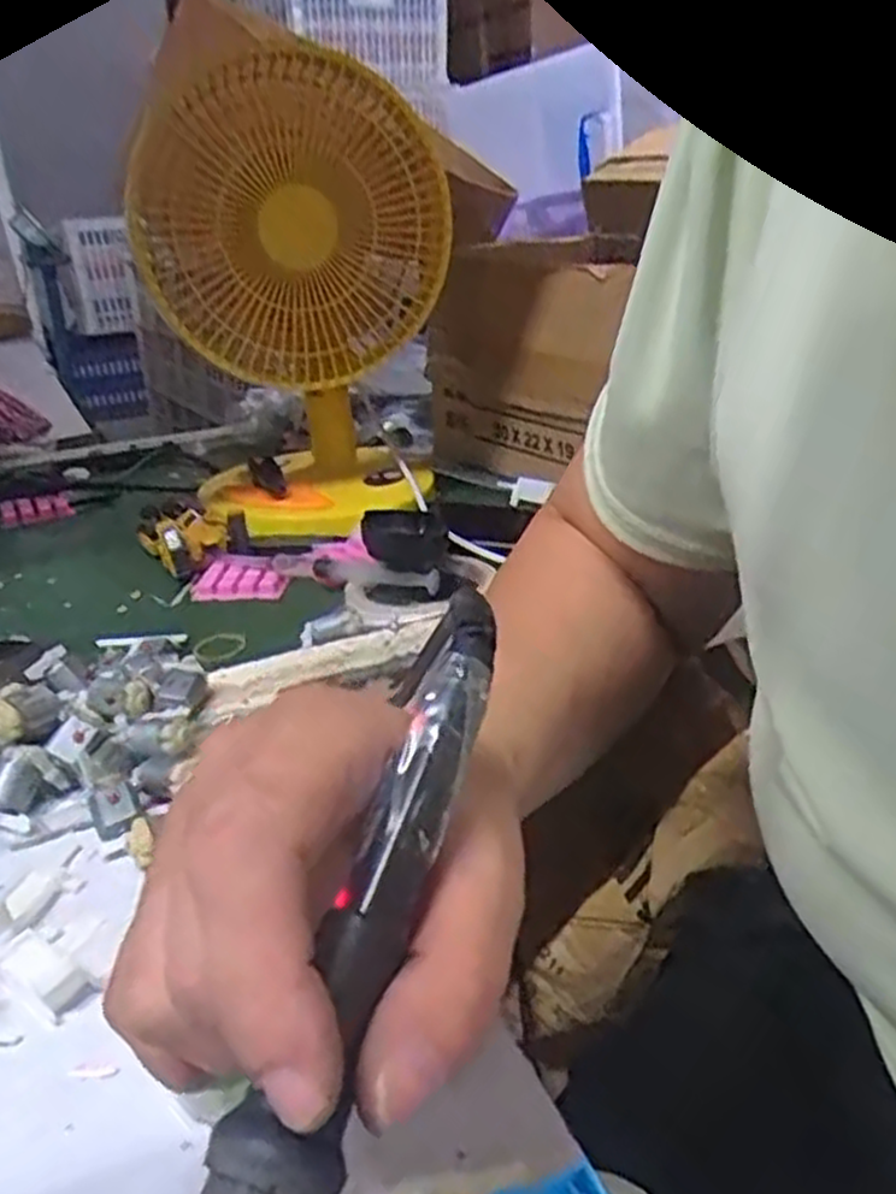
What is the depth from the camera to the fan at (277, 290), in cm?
67.2
